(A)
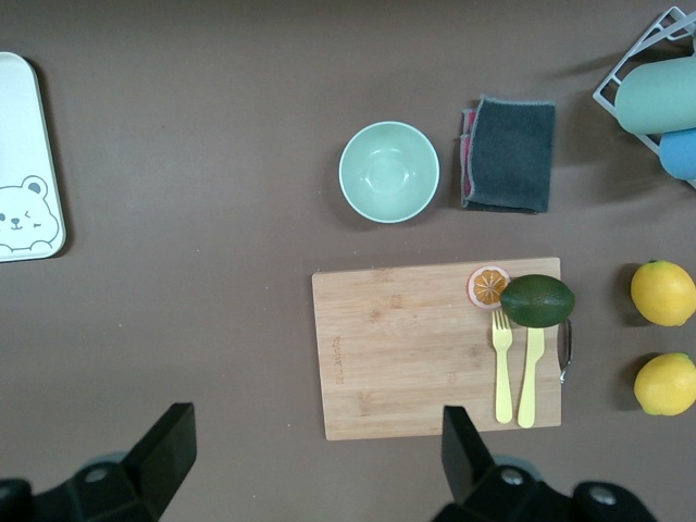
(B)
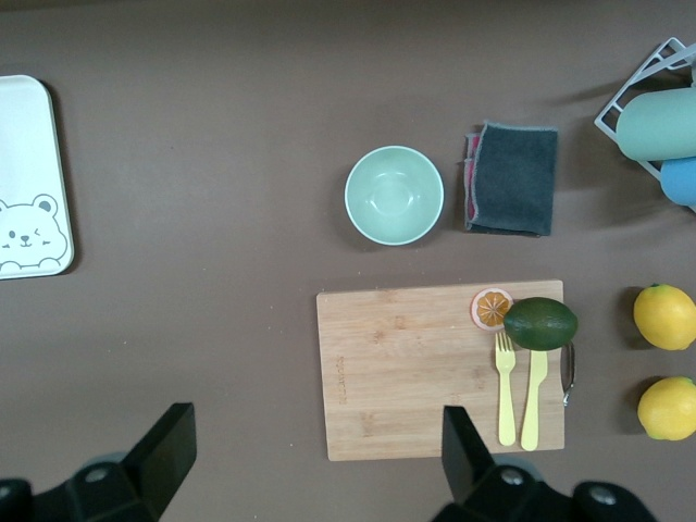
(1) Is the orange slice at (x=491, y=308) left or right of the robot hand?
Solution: right
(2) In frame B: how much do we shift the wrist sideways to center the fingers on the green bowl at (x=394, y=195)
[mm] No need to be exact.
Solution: right by 71
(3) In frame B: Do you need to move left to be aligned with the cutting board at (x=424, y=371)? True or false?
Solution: false
